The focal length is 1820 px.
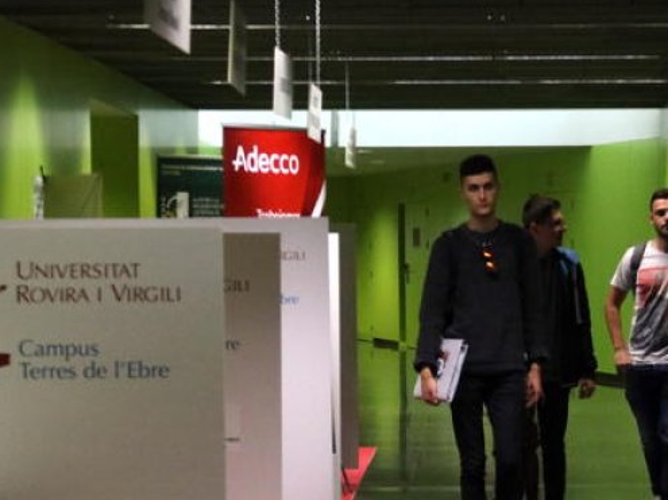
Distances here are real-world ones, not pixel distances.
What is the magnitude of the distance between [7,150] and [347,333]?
3.76 meters

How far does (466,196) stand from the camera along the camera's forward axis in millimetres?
7335

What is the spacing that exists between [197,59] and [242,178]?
3.74 metres

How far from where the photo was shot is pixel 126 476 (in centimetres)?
486

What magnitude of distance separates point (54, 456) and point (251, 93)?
14656mm

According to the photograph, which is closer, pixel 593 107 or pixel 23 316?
pixel 23 316

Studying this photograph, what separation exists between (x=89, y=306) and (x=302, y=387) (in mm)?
3498

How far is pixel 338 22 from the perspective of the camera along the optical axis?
12903 millimetres

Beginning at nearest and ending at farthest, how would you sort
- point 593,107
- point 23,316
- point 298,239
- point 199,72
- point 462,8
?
point 23,316 → point 298,239 → point 462,8 → point 199,72 → point 593,107

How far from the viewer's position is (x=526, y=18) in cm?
1274

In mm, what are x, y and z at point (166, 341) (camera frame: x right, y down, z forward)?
(-437, 241, 4820)

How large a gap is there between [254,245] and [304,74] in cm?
1081

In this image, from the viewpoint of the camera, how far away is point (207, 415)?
483 cm

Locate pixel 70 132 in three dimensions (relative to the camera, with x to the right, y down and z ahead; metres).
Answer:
(-2.14, -0.95, 15.12)

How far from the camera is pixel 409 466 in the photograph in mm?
12092

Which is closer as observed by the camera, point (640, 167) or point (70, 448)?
point (70, 448)

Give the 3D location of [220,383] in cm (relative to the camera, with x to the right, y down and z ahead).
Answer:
(-30, 35, 484)

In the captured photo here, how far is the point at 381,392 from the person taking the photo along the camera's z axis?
19.8 m

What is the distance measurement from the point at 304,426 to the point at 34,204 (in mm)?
6001

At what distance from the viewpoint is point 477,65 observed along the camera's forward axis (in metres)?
16.4

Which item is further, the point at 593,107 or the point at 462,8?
the point at 593,107

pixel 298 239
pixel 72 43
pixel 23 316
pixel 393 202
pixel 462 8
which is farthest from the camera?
pixel 393 202

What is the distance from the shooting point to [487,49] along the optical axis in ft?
48.9
